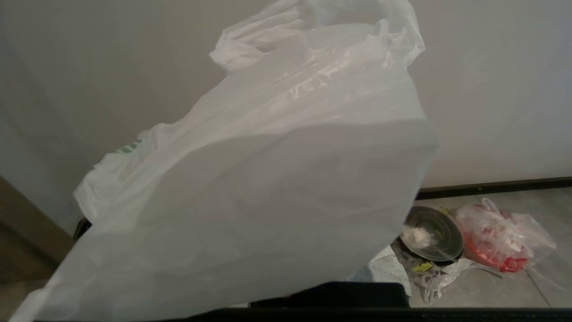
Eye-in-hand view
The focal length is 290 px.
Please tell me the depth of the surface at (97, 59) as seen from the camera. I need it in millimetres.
504 mm
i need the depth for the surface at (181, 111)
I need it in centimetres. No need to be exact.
60 cm
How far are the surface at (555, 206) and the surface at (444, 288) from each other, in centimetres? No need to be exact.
48 cm
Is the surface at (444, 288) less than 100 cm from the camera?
yep
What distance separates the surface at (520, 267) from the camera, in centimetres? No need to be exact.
71 cm
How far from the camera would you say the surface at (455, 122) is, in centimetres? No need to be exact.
71 cm
